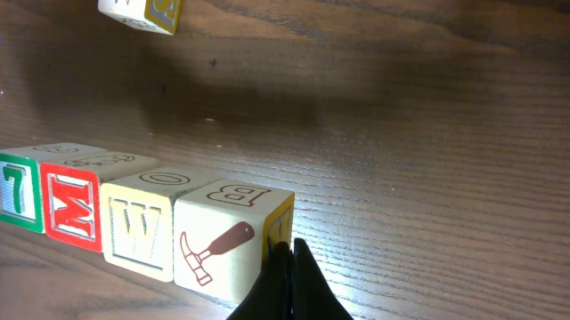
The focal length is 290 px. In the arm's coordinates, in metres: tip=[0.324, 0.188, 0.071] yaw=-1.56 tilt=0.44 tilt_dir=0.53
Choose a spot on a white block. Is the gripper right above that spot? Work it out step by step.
White block: at (218, 249)
Where the gripper would land: (313, 211)
Gap right in the image ≈ -0.017 m
Gap up in the image ≈ 0.008 m (as if seen from straight overhead; perspective puts the point's pixel below the landing spot)
Image right, in the arm's axes = (cos(yaw), sin(yaw)) = (cos(-1.56), sin(-1.56)) = (0.011, -1.000)
Image up, in the arm's axes = (-sin(yaw), cos(yaw)) = (1.000, 0.011)
Move = gap right · image right + gap up · image up = -0.017 · (0.011, -1.000) + 0.008 · (1.000, 0.011) = (0.008, 0.017) m
Goal = tip + move = (0.324, 0.188) + (0.008, 0.017) = (0.332, 0.205) m
Distance to move = √(0.008² + 0.017²) = 0.019 m
Lined up (within 0.02 m)? 0.019 < 0.02, so yes
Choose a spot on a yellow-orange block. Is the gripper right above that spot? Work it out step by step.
Yellow-orange block: at (138, 227)
Where the gripper would land: (313, 211)
Gap right in the image ≈ -0.046 m
Gap up in the image ≈ 0.012 m (as if seen from straight overhead; perspective puts the point's pixel below the landing spot)
Image right, in the arm's axes = (cos(yaw), sin(yaw)) = (cos(-1.56), sin(-1.56)) = (0.011, -1.000)
Image up, in the arm's axes = (-sin(yaw), cos(yaw)) = (1.000, 0.011)
Move = gap right · image right + gap up · image up = -0.046 · (0.011, -1.000) + 0.012 · (1.000, 0.011) = (0.011, 0.046) m
Goal = tip + move = (0.324, 0.188) + (0.011, 0.046) = (0.335, 0.234) m
Distance to move = √(0.011² + 0.046²) = 0.047 m
Lined up (within 0.02 m)? 0.047 ≥ 0.02, so no
